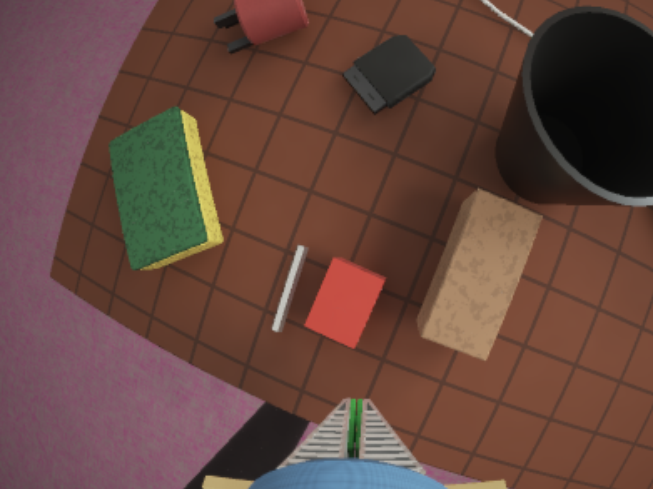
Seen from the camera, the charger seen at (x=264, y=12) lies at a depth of 20.5cm.
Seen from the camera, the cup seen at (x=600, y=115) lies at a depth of 16.9cm.
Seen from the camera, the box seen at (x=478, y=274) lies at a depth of 16.5cm.
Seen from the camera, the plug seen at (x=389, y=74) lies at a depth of 21.5cm.
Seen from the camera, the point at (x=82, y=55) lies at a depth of 137.8cm.
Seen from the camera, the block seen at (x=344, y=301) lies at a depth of 19.8cm.
